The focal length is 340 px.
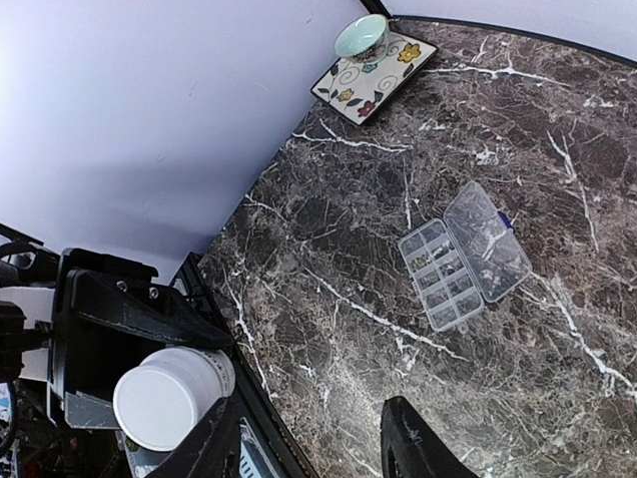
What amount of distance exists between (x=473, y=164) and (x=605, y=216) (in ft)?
0.611

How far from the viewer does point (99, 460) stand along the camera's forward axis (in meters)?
2.134

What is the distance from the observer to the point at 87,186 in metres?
0.558

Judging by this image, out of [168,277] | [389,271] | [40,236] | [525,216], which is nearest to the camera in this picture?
[525,216]

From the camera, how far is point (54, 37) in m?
0.393

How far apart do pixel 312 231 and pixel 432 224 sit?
0.204 metres

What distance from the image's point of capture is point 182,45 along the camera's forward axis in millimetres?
531

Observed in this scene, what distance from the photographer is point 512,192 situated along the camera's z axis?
0.370 metres

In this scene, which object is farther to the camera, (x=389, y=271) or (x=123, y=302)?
(x=389, y=271)

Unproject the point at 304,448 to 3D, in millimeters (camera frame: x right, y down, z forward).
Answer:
(-17, 283, 406)

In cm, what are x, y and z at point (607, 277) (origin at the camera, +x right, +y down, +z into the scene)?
(30.0, 3.9, 26.8)

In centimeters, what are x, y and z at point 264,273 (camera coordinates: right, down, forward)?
(-9.2, 5.8, 58.2)

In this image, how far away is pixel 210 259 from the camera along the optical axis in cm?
70.5

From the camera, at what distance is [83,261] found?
0.152 m

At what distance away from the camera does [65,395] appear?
122 mm

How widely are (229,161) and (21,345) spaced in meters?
0.634

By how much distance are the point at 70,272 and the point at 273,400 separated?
398 millimetres

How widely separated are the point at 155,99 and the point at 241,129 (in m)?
0.192

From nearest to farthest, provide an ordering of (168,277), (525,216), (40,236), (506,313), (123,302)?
(123,302)
(506,313)
(525,216)
(40,236)
(168,277)

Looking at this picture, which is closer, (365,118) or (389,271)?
(389,271)

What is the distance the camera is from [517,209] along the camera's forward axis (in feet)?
1.177

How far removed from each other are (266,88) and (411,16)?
1.163ft

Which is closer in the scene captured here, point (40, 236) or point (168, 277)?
point (40, 236)
